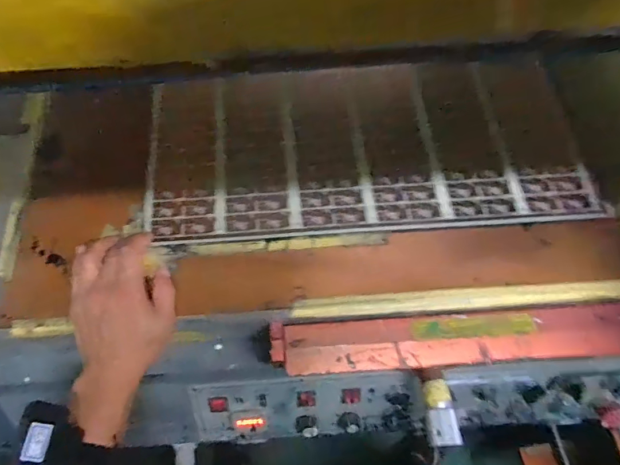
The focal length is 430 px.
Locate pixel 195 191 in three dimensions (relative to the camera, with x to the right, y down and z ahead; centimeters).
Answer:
(-13.4, -4.7, 49.7)

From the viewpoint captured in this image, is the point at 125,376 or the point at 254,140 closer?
the point at 125,376

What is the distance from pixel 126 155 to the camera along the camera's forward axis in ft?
1.691

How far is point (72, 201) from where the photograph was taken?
1.602 ft

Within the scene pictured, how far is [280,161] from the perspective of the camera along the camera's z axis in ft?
1.707

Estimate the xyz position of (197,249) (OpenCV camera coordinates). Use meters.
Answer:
(-0.125, 0.019, 0.468)

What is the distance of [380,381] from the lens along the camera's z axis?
0.575m

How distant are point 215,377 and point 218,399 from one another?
39 millimetres

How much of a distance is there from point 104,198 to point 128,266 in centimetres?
13.6

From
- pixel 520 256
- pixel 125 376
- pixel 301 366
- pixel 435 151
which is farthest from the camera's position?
pixel 435 151

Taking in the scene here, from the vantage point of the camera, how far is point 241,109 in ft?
1.846

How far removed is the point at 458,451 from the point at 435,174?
3.380ft

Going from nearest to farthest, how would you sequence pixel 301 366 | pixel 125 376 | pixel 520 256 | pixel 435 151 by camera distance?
pixel 125 376
pixel 301 366
pixel 520 256
pixel 435 151

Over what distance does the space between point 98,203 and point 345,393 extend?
39.2cm

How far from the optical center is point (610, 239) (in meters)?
0.493

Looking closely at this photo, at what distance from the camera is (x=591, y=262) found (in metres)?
0.478

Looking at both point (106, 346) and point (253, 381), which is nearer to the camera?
point (106, 346)

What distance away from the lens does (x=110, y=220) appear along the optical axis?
0.479 meters

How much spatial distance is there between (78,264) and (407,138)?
15.57 inches

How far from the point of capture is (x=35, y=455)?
31.1 centimetres

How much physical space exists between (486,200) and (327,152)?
0.617ft

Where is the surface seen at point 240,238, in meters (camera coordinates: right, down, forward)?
(-0.078, 0.007, 0.477)
